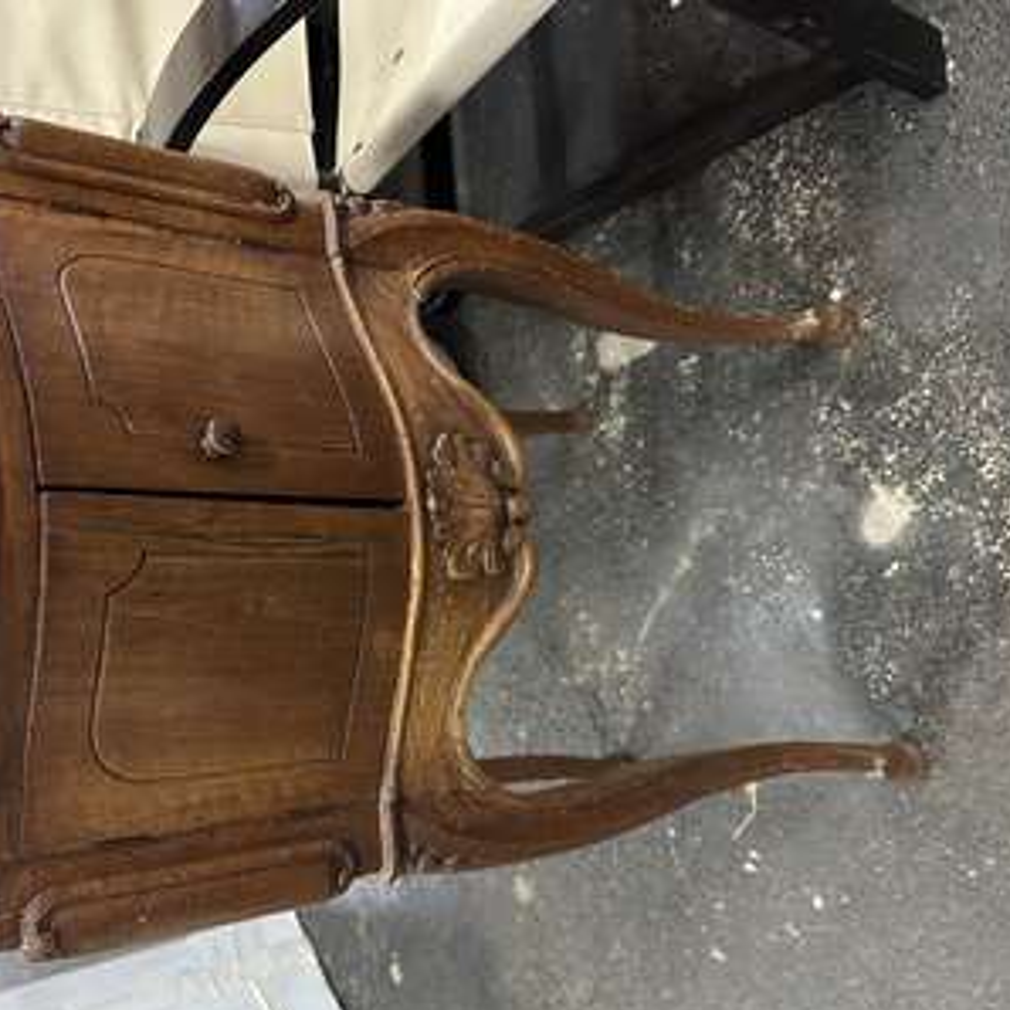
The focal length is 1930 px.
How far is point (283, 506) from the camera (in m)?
1.166
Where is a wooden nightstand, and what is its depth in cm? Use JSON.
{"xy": [164, 543], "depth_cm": 113.1}
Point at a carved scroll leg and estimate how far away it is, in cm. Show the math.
Location: (618, 798)
Opposite edges: (415, 832), (916, 750)
Apparent size = √((916 − 415)² + (832 − 750)²) = 508 px
Real size ≈ 34.9 cm
Depth = focal length × real size / apparent size = 1930 × 34.9 / 508 = 132.6 cm
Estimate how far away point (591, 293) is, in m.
1.403
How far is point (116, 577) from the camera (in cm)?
112.2
